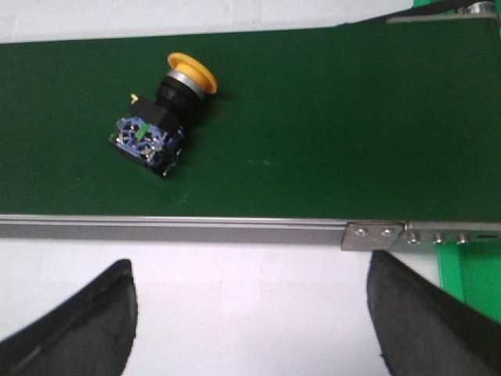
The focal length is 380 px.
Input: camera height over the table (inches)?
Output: The camera is at 9.4 in.
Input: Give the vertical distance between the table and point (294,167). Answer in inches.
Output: Its height is 0.0 in.
